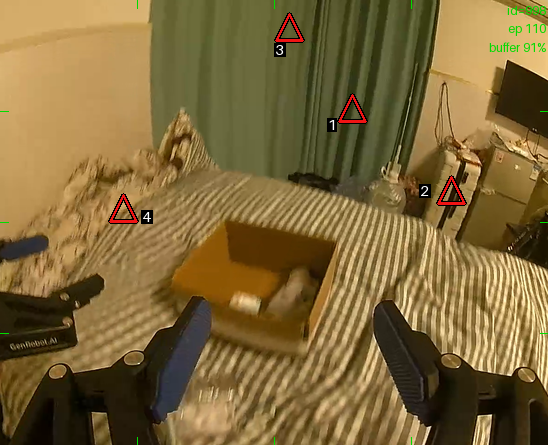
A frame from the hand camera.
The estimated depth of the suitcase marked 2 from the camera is 1.589 meters.
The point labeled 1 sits 2.112 meters from the camera.
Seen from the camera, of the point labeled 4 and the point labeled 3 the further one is the point labeled 3.
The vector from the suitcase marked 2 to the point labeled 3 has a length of 1.511 meters.
